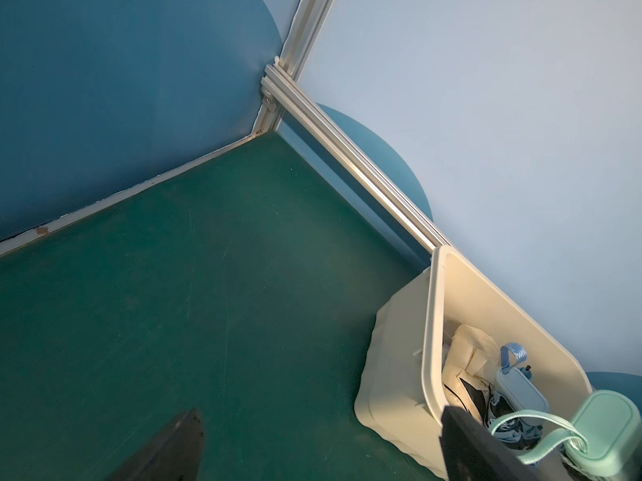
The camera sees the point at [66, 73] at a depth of 224 mm.
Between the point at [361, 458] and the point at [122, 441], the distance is 230 mm.
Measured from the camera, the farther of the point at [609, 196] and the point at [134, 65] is the point at [609, 196].
